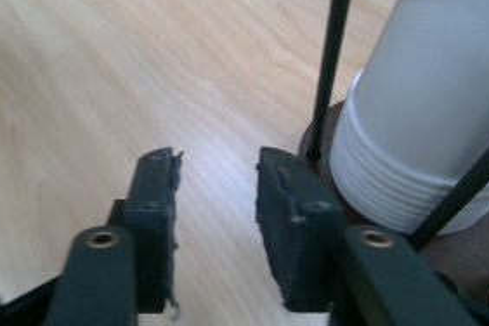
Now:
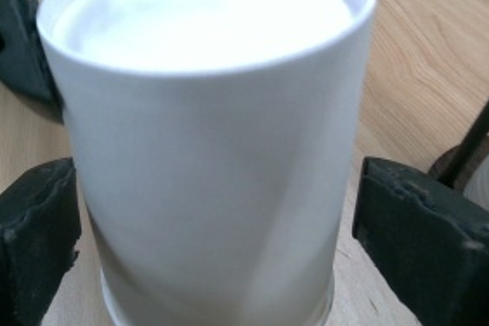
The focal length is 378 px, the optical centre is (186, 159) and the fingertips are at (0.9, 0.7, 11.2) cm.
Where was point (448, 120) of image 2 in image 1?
[308, 95]
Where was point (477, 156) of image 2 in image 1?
[330, 123]
